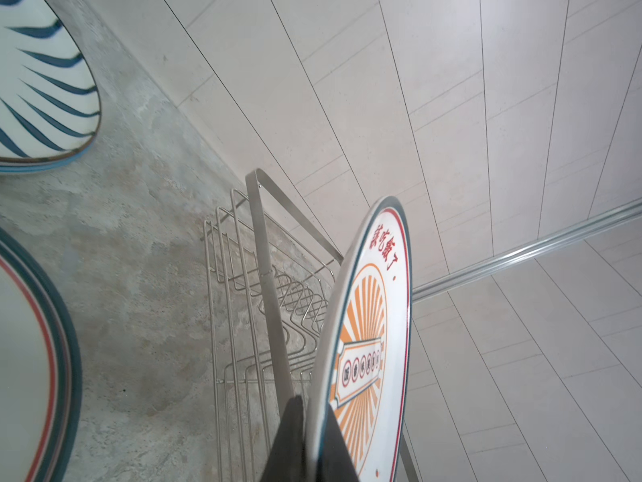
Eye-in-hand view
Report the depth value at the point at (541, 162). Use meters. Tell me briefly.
Looks like 0.661 m.
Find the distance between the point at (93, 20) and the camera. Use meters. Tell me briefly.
Maybe 0.324 m.
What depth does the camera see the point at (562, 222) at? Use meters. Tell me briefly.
Depth: 0.821 m.
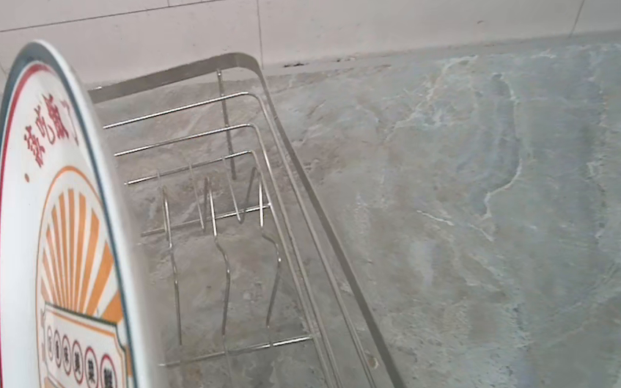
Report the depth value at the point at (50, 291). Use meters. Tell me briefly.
Looks like 0.162 m.
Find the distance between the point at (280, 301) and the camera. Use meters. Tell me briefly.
Maybe 0.388 m.
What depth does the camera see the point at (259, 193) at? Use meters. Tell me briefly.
Depth: 0.447 m.
